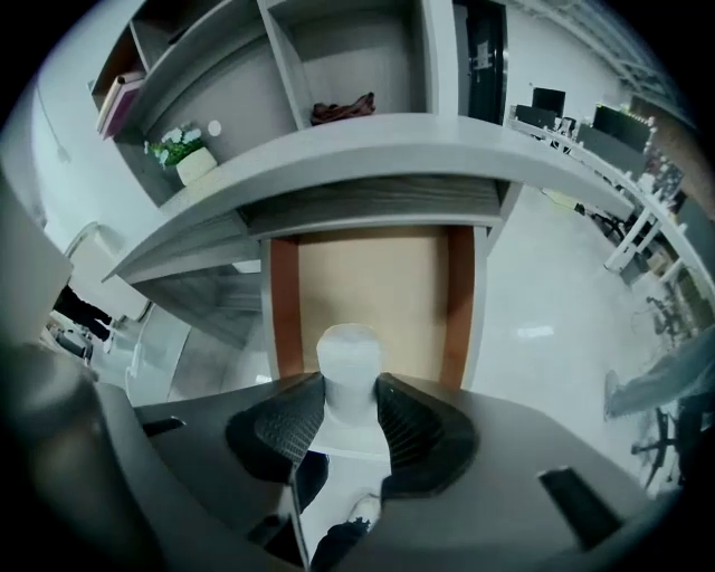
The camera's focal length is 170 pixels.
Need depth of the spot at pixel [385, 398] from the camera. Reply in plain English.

9cm.

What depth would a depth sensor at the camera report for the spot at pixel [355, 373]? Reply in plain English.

The depth is 10cm.

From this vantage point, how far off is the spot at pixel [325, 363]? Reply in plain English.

It's roughly 10cm from the lens.

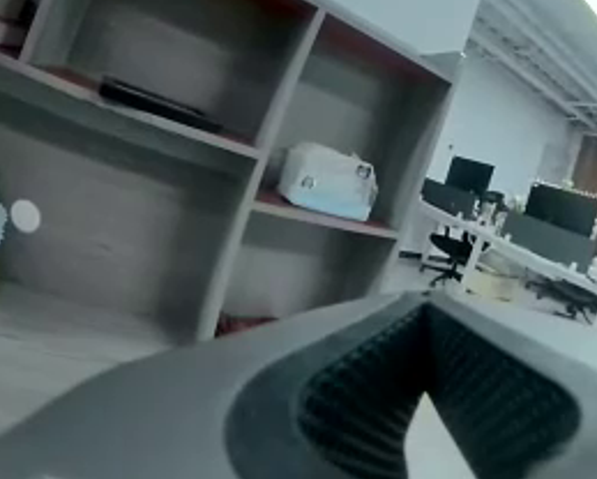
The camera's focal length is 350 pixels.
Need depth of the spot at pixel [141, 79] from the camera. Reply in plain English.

48cm.

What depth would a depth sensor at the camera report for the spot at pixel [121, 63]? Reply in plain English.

The depth is 46cm.

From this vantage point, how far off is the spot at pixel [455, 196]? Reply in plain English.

It's roughly 315cm from the lens.

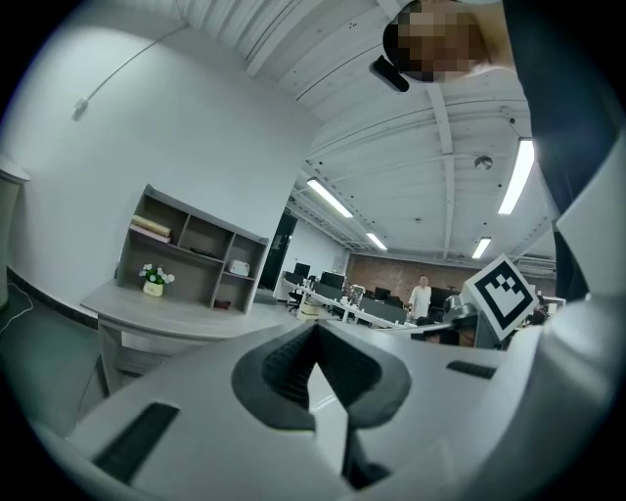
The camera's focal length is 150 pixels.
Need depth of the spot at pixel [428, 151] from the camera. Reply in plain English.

132cm.

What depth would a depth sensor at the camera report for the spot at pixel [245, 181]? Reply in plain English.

The depth is 101cm.

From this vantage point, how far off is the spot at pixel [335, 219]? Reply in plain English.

It's roughly 427cm from the lens.

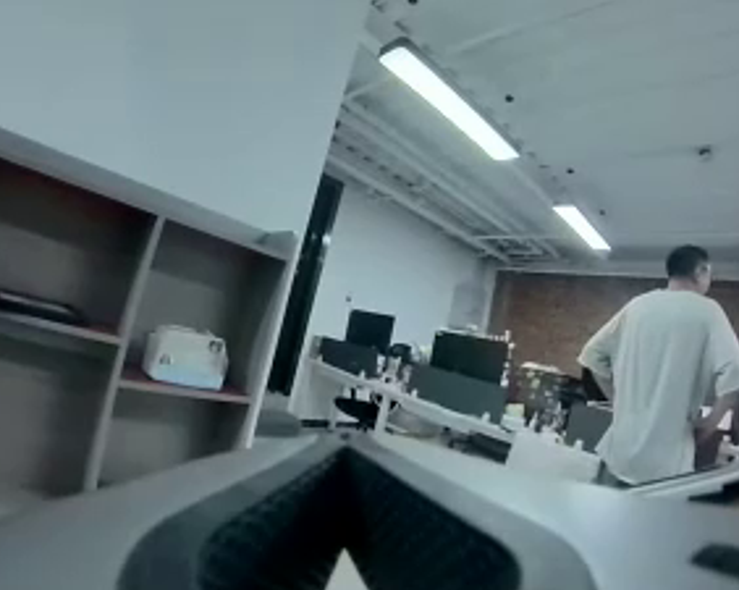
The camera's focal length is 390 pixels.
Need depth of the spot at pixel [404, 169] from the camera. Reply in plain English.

404cm.

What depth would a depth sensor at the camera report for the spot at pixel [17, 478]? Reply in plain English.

The depth is 52cm.

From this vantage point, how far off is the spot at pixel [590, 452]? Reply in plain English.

It's roughly 205cm from the lens.

